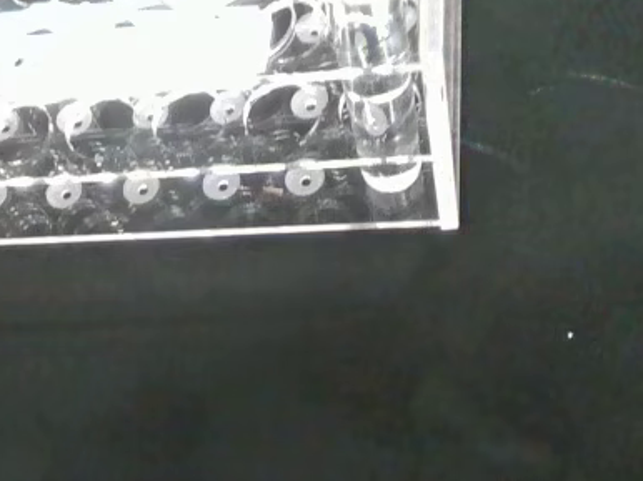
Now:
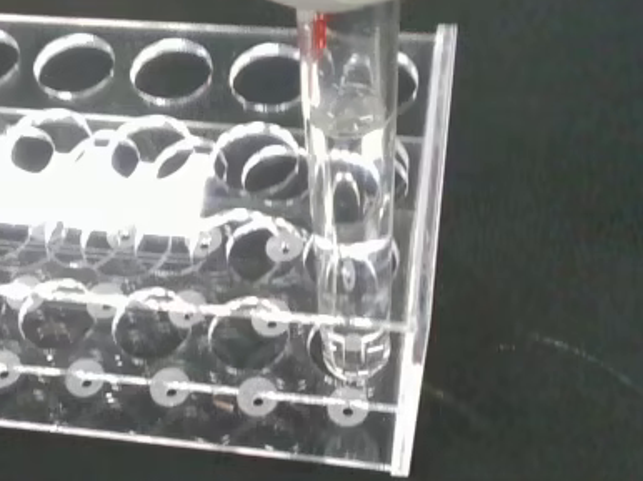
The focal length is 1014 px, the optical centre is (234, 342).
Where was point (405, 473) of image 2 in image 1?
[455, 226]
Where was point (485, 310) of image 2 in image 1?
[520, 57]
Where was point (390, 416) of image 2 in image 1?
[428, 168]
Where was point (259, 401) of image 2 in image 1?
[307, 182]
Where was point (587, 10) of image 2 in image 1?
out of view
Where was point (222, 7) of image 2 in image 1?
out of view
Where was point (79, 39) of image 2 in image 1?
out of view
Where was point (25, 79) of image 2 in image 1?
out of view
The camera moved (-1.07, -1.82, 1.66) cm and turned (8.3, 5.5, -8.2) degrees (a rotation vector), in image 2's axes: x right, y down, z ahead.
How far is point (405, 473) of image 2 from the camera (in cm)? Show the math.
Same point in image 1: (455, 226)
Lens distortion: small
With the camera's turn undone = (455, 226) rotated by (-8.3, -5.5, 8.2) degrees = (358, 399)
Disparity in y = 399 - 473 = -74 px
Pixels from centre = 399 - 342 = 57 px
Depth = (focal length * move down - pixels from centre * move ahead) / disparity = (1014 * (-1.82) - 57 * 1.66) / (-74) = (-1845.48 - 94.62) / (-74) = -1940.1 / (-74) = 26.2 cm
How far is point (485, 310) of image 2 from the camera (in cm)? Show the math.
Same point in image 1: (520, 57)
Lens distortion: small
With the camera's turn undone = (520, 57) rotated by (-8.3, -5.5, 8.2) degrees = (437, 249)
Disparity in y = 249 - 310 = -61 px
Pixels from centre = 249 - 342 = -93 px
Depth = (focal length * move down - pixels from centre * move ahead) / disparity = (1014 * (-1.82) - (-93) * 1.66) / (-61) = (-1845.48 - (-154.38)) / (-61) = -1691.1 / (-61) = 27.7 cm
